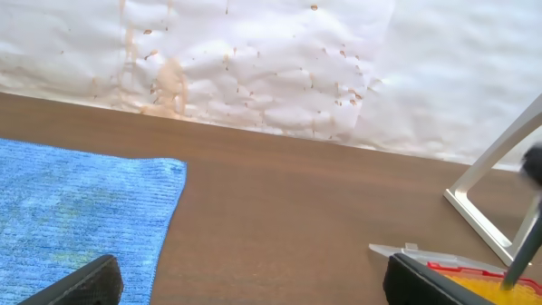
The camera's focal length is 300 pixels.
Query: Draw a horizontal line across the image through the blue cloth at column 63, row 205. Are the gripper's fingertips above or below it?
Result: below
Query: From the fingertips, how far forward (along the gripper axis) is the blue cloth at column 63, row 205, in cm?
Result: 19.8
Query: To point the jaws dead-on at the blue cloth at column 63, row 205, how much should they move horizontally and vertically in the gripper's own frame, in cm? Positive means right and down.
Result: [-22.5, 12.0]
